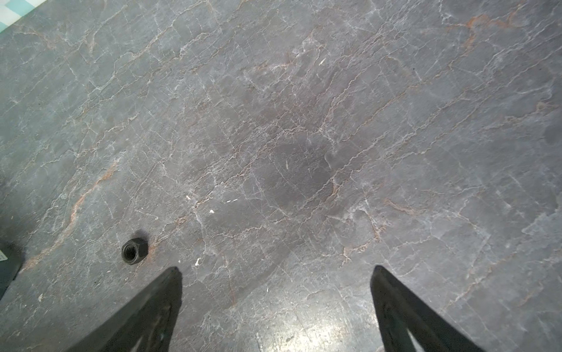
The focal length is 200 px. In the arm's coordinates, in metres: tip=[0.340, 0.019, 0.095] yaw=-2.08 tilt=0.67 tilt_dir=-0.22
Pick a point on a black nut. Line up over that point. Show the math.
Black nut: at (135, 247)
Spot straight below the gripper: (294, 245)
Gap right in the picture ~ -0.156 m
Gap up in the picture ~ -0.005 m
Picture right, in the arm's axes = (cos(yaw), sin(yaw)) = (cos(-2.08), sin(-2.08)) = (-0.487, -0.873)
Picture up, in the arm's axes = (-sin(yaw), cos(yaw)) = (0.873, -0.487)
Move = gap right * picture right + gap up * picture up = -0.156 * (-0.487, -0.873) + (-0.005) * (0.873, -0.487) = (0.072, 0.139) m
Target = tip + move = (0.340, 0.019) + (0.072, 0.139) = (0.412, 0.158) m
Length of the move = sqrt(0.072**2 + 0.139**2) = 0.157 m
Lined up to begin with (within 0.02 m)? 0.157 >= 0.02, so no
